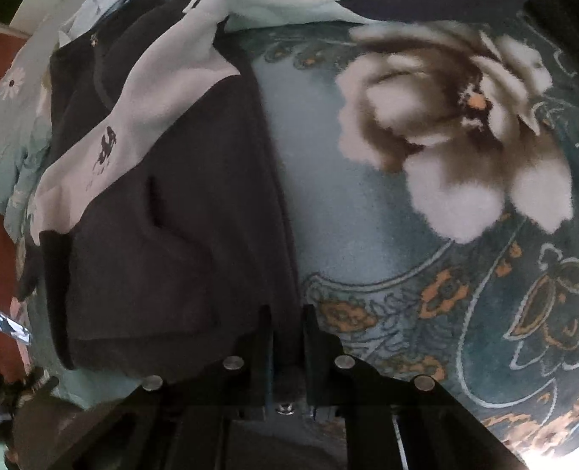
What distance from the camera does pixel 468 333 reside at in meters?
0.10

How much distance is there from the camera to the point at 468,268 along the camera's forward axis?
0.325ft

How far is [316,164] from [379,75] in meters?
0.07

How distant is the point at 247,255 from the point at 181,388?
0.08m

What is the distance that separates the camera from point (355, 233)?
12.4 cm

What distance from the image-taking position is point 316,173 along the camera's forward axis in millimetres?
134

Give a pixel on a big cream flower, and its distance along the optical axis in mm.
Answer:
(455, 124), 104 mm

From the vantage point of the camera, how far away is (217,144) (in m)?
0.16

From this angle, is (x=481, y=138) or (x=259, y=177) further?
(x=259, y=177)

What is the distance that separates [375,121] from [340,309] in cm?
10.0

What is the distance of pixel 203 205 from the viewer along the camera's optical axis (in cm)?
15.9

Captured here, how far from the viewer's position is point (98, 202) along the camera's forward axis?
0.727 feet

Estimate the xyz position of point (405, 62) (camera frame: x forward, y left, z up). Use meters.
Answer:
(0.117, -0.069, 0.102)

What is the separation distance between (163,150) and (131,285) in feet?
0.37

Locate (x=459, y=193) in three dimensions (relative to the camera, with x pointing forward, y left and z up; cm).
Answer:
(10.3, -8.0, 2.0)

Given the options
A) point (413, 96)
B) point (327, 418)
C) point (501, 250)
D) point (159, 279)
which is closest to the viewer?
point (327, 418)

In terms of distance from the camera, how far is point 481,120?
0.322 ft

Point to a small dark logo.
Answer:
[107,145]

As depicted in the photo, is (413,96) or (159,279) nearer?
(413,96)
